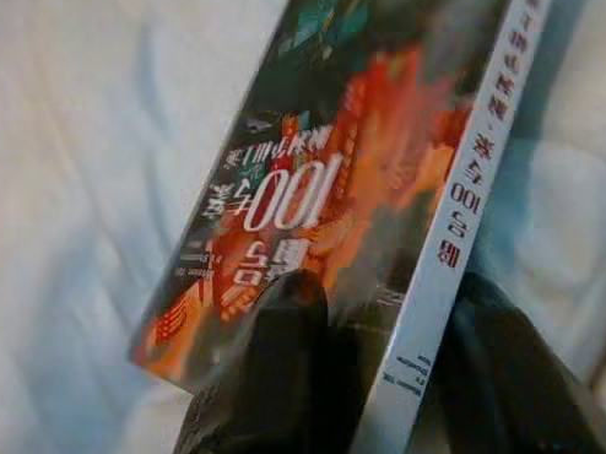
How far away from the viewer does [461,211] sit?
9.1 centimetres

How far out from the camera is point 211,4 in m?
0.27

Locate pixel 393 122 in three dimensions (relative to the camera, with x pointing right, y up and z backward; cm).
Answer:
(2.2, 2.6, -12.3)

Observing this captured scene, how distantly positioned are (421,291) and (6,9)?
46.6 centimetres

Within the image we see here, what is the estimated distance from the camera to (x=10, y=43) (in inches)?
15.16

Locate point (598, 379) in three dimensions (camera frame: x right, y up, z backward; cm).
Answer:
(6.1, -3.2, -9.7)

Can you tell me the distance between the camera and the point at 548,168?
0.11m

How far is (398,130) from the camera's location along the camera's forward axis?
0.388 feet

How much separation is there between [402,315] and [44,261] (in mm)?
211

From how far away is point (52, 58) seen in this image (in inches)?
13.24

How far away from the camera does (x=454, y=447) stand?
0.248ft

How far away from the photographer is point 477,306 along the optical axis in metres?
0.08

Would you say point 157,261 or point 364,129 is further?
point 157,261

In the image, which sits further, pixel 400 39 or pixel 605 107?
pixel 400 39

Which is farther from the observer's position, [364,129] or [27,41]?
[27,41]

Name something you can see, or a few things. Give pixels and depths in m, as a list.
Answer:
- book [350,187]: 0.127 m

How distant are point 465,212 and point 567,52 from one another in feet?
0.21

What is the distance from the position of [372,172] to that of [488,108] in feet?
0.11
